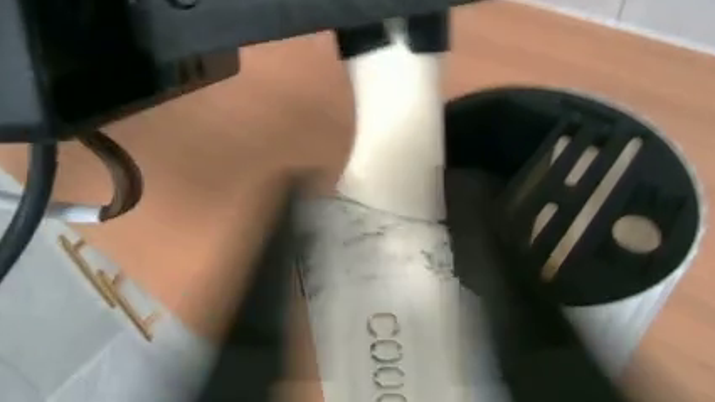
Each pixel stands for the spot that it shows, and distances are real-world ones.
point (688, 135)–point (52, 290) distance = 112.7 centimetres.
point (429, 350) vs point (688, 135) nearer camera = Point (429, 350).
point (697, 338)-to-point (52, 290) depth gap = 71.6 centimetres.
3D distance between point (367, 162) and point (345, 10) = 3.9 centimetres.
